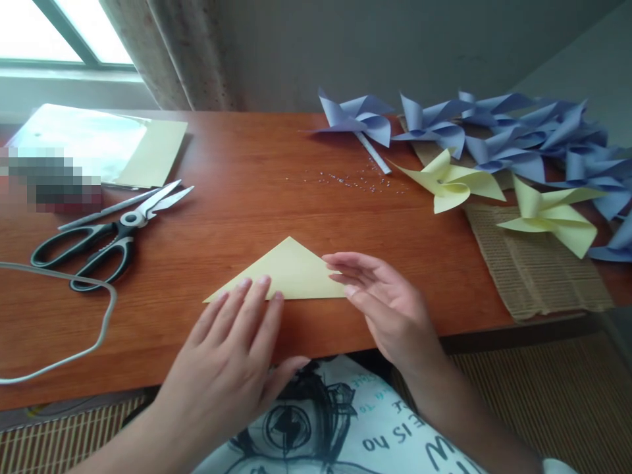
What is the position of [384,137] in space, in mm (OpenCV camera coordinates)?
(111, -218, 355)

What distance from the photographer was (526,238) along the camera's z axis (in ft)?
1.206

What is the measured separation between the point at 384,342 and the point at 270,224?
20.7cm

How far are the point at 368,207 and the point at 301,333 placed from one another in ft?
0.792

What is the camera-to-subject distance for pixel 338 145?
35.3 centimetres

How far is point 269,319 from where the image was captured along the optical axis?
20.0 cm

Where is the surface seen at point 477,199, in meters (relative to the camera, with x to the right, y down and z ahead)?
(0.257, -0.081, 0.368)

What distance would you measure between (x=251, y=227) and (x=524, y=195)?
42.2 cm

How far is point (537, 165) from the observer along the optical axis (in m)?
0.392

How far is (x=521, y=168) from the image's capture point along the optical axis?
1.318 ft

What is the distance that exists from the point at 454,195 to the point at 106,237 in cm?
48.3

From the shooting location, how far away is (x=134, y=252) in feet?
0.740

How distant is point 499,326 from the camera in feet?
1.008

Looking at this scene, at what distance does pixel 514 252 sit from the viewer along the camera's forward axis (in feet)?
1.167

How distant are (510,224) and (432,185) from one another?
142mm

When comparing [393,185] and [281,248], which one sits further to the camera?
[393,185]

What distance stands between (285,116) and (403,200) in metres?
0.276

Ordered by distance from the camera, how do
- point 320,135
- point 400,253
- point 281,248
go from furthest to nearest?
point 320,135 → point 400,253 → point 281,248

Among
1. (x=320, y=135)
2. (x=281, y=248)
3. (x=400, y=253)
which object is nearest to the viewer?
(x=281, y=248)

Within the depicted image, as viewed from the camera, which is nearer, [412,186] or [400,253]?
[400,253]

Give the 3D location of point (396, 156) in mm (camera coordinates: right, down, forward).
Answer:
(138, -188, 381)

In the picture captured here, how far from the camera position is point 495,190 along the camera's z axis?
355mm

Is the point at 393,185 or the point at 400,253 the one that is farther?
the point at 393,185
